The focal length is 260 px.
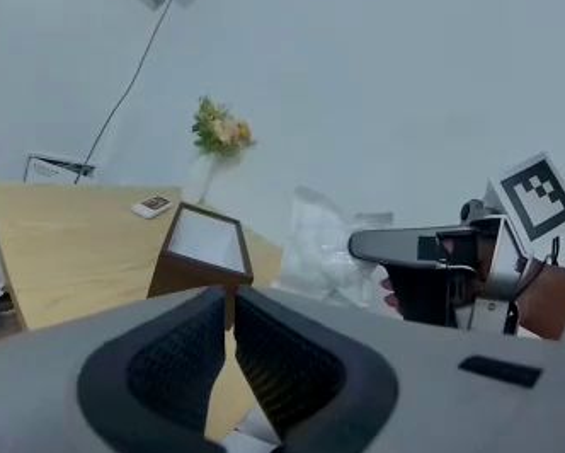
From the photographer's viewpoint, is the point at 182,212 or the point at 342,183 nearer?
the point at 182,212

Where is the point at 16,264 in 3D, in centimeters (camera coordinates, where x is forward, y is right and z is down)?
(24.1, -34.8, 7.6)

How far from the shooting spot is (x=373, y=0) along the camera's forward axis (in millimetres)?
570

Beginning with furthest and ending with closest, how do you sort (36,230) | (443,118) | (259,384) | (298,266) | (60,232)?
(443,118) → (60,232) → (36,230) → (298,266) → (259,384)

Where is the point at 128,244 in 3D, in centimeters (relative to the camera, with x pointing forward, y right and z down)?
(42.6, -27.9, 4.4)

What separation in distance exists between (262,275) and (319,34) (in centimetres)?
68.9

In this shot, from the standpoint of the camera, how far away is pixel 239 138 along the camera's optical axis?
0.717 m

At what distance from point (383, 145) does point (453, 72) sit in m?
0.266

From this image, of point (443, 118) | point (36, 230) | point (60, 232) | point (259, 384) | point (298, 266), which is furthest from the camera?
point (443, 118)

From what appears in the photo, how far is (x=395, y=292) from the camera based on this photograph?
0.256 m

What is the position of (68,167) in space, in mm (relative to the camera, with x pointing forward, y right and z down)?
(787, -847, -198)

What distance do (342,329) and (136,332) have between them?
0.063 m

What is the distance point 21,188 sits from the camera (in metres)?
0.375

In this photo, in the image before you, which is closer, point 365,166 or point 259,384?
point 259,384

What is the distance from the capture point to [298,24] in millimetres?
656

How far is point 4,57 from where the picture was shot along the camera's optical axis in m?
0.382

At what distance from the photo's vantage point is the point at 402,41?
22.31 inches

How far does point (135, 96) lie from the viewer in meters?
0.870

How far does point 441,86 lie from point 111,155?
120.6 centimetres

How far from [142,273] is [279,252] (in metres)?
0.398

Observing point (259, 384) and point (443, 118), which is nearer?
point (259, 384)

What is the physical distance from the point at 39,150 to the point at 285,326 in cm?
109.1

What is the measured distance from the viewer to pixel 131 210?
1.778 ft
